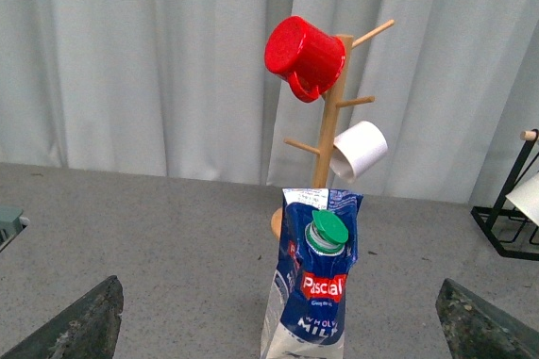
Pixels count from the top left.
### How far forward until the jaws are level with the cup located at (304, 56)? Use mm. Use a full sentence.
The cup located at (304, 56) lies ahead of the gripper tips, along the gripper axis, by 364 mm.

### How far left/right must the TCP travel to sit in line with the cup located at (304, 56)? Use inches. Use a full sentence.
The left/right displacement of the cup located at (304, 56) relative to the tool tip is 2.3 in to the right.

